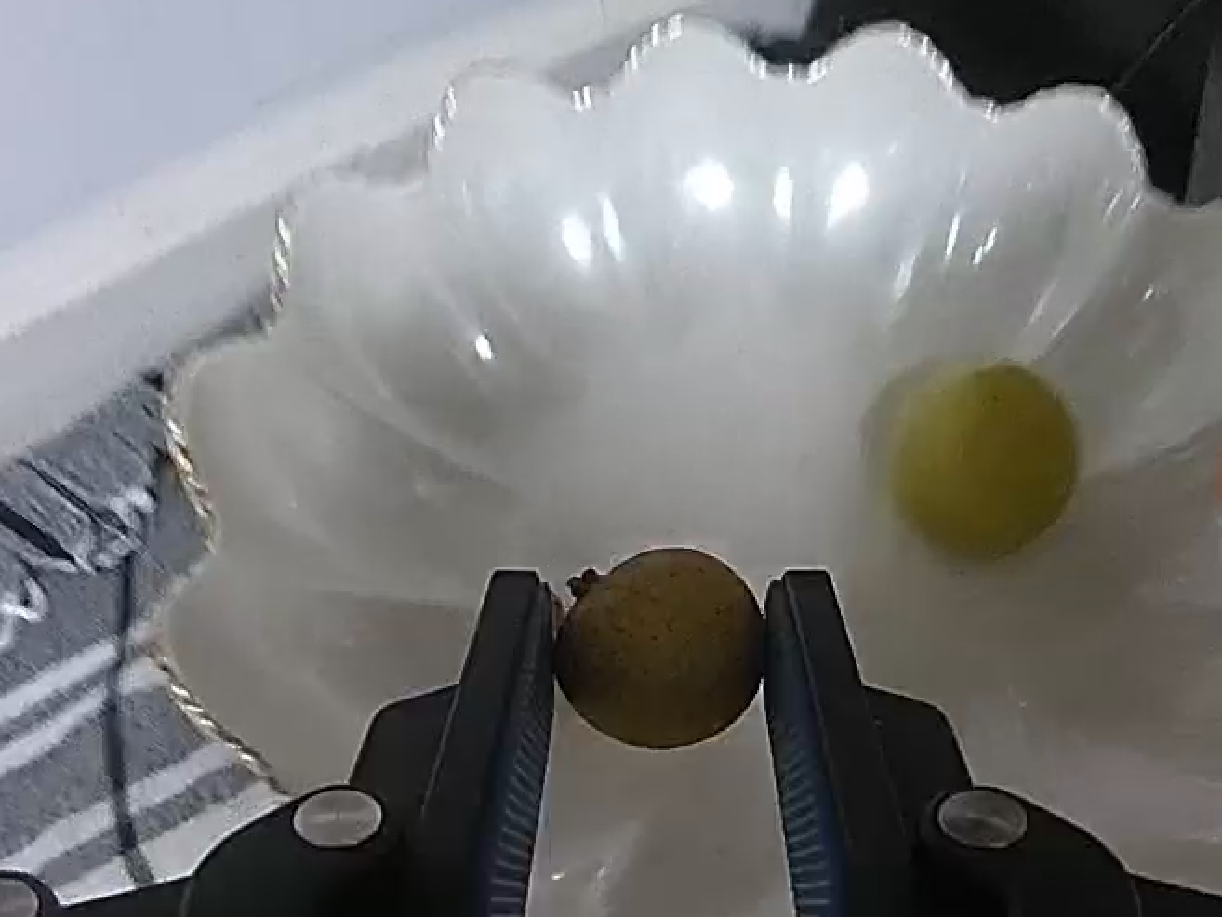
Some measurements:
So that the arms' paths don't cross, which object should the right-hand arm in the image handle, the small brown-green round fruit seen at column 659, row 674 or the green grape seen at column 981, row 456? The green grape.
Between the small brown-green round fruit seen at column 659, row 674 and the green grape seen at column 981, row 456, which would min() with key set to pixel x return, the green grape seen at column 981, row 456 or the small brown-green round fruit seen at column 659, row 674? The small brown-green round fruit.
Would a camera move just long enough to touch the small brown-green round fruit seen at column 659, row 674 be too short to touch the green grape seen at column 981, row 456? Yes.
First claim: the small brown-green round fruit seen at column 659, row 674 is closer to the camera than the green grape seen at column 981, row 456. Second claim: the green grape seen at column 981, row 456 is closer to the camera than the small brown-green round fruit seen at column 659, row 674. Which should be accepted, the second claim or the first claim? The first claim.
